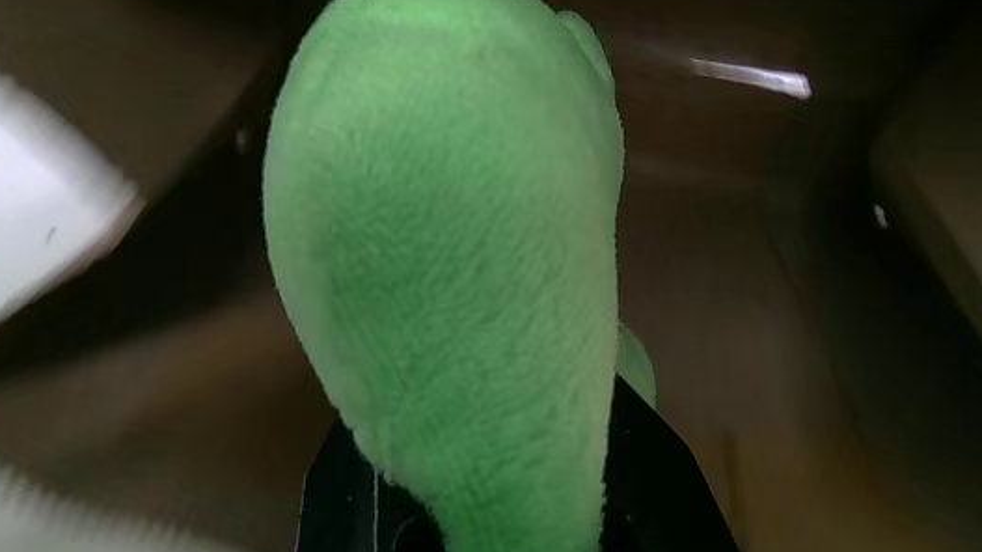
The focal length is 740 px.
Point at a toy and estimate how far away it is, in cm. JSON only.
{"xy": [448, 254], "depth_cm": 5.4}
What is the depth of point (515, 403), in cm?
5.6
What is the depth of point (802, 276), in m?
0.148
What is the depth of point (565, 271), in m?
0.055
